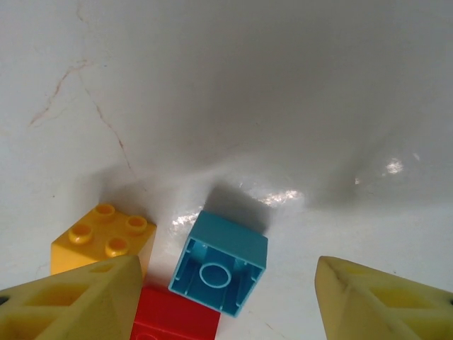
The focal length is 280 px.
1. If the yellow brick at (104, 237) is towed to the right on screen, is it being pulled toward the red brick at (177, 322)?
Yes
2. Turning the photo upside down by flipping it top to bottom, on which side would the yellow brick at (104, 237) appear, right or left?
Left
